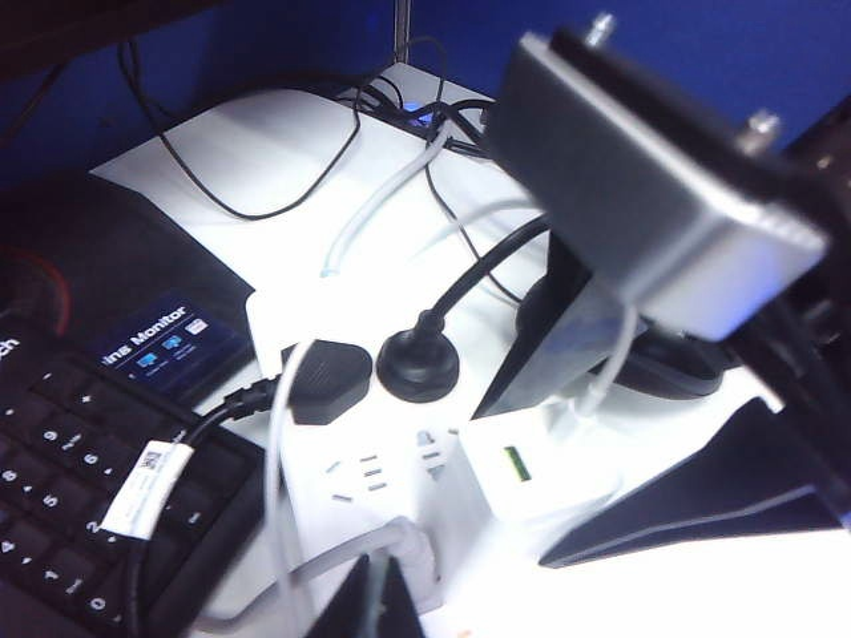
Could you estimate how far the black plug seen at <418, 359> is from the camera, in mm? Around 259 mm.
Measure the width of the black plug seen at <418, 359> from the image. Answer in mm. My estimate is 34 mm.
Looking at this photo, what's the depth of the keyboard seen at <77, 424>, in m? 0.244 m from the camera.
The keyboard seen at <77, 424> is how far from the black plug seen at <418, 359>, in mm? Looks like 139 mm.
